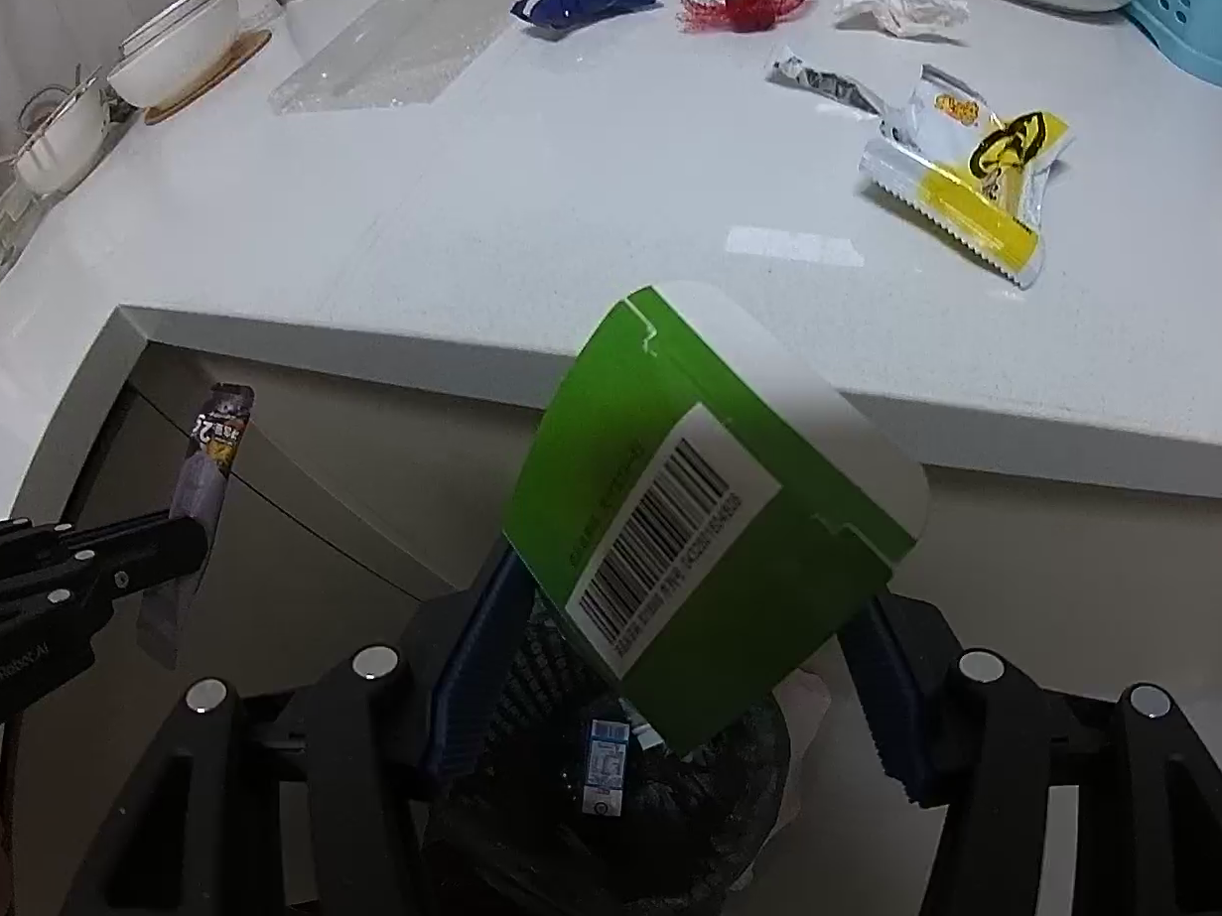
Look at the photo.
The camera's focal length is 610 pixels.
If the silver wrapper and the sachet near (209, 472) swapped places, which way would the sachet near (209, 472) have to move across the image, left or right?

right

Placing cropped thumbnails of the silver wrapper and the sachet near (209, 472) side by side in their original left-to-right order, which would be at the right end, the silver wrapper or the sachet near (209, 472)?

the silver wrapper

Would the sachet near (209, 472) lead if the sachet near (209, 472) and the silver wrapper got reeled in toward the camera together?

yes

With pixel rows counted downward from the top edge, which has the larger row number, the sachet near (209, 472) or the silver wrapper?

the sachet

